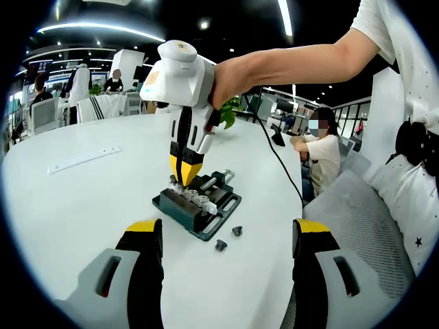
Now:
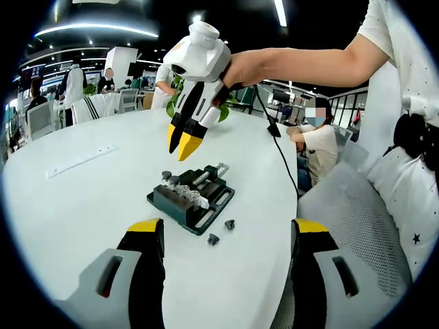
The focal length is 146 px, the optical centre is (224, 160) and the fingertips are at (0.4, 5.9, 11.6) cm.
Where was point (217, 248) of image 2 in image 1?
[223, 253]
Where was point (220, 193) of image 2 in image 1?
[227, 200]
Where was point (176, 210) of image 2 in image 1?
[184, 215]
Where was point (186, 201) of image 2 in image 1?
[194, 206]
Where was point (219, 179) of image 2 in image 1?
[226, 186]
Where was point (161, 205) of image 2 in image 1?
[167, 210]
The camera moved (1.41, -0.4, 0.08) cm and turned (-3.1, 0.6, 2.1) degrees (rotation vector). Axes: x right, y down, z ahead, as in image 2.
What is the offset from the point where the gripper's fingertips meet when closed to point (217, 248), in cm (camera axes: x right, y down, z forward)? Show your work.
Same point in image 1: (223, 253)
Lens distortion: too large to triangulate
Depth by eye ~ 20.0 cm
Right of the camera ~ -1.2 cm
Down from the camera ~ 14.0 cm
From the fingertips = (right, down, depth) - fingertips = (-1.2, 14.0, 20.0) - (0.4, 5.9, 11.6) = (-1.6, 8.1, 8.4) cm
Between the fingers? no
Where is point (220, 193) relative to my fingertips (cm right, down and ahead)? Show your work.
Same point in image 1: (227, 200)
Lens distortion: small
Corrected for the turn = (227, 200) rotated by (3.1, -0.6, -2.1) degrees = (227, 192)
Parallax in x = 227 - 220 = 7 px, too small to triangulate
Depth by eye ~ 31.8 cm
Right of the camera ~ -0.9 cm
Down from the camera ~ 7.5 cm
From the fingertips = (right, down, depth) - fingertips = (-0.9, 7.5, 31.8) - (0.4, 5.9, 11.6) = (-1.3, 1.6, 20.2) cm
Between the fingers? no
